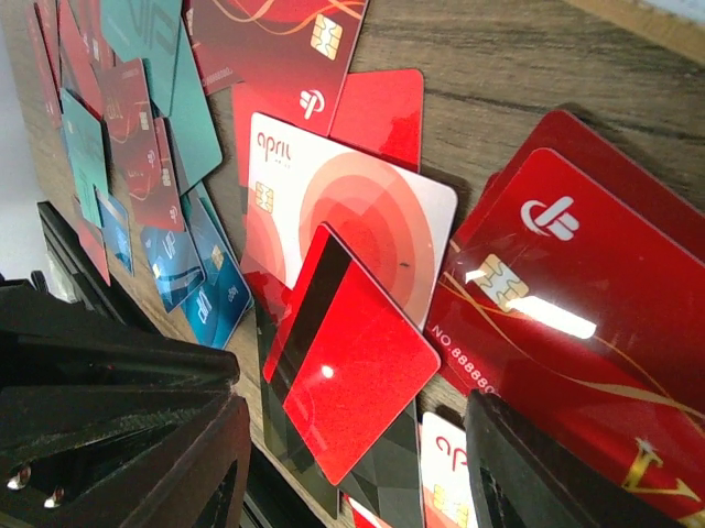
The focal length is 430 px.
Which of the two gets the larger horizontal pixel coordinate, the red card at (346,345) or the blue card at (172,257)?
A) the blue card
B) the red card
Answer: B
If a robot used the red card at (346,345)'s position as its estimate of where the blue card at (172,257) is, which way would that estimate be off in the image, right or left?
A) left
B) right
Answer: B
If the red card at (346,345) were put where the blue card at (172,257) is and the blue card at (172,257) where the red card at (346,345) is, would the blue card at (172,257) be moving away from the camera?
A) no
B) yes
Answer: A
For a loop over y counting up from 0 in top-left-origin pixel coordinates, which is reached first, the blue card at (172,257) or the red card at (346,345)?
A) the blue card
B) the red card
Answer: A
